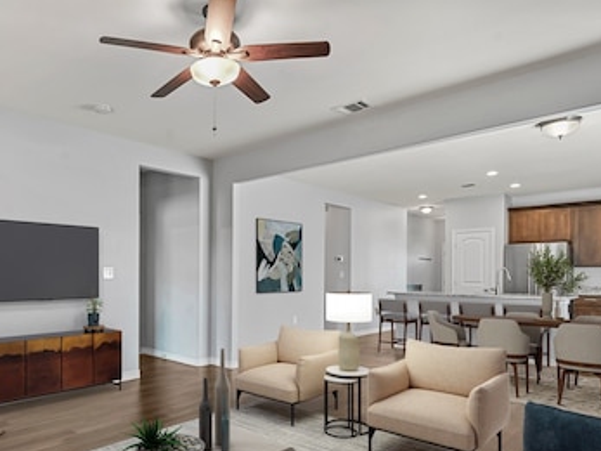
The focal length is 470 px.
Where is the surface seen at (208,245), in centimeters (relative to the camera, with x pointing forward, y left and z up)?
(649, 131, -29)

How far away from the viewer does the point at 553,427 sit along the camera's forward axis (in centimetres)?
230

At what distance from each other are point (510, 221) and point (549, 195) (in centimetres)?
76

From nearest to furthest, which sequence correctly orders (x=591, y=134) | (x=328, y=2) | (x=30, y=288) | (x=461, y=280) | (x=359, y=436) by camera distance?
(x=328, y=2), (x=359, y=436), (x=30, y=288), (x=591, y=134), (x=461, y=280)

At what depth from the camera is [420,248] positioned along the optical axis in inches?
508

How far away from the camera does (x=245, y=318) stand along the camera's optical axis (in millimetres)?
6495

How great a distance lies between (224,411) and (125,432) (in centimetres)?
165

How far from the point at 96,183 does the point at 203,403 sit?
3.61 m

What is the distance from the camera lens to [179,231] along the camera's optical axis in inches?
261

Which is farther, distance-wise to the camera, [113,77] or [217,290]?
[217,290]

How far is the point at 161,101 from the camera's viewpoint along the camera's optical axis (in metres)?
4.38

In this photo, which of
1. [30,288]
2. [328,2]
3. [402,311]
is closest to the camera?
[328,2]

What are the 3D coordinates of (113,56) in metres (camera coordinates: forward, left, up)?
(3.48, 1.41, 1.25)

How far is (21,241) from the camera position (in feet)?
14.3

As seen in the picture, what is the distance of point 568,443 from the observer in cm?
224

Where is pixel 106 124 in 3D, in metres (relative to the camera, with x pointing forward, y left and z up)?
(4.94, 2.10, 1.08)

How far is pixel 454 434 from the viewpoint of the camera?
3.00 metres

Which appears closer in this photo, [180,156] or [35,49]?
[35,49]

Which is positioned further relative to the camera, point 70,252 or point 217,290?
point 217,290

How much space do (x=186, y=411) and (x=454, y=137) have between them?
3.43 m

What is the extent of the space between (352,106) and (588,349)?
315 cm

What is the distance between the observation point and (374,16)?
10.6 ft

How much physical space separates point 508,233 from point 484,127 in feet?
19.2
